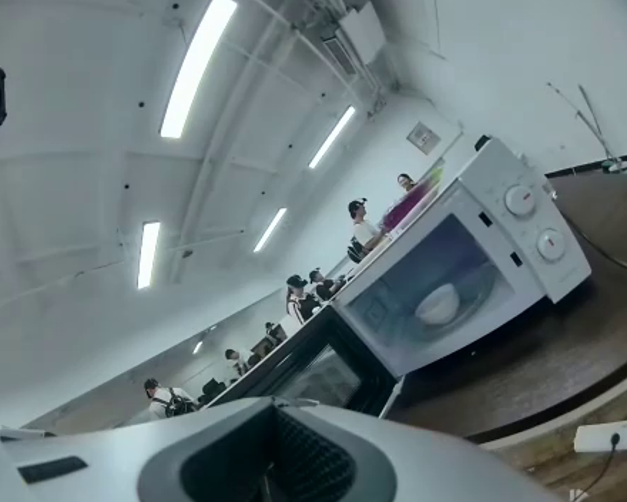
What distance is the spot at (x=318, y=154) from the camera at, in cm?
It's 373.6 centimeters away.
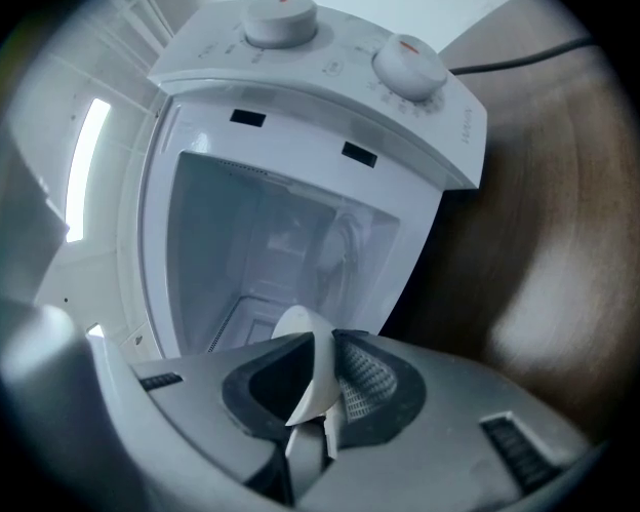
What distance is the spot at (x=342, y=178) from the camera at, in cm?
It's 9.5 centimeters away.
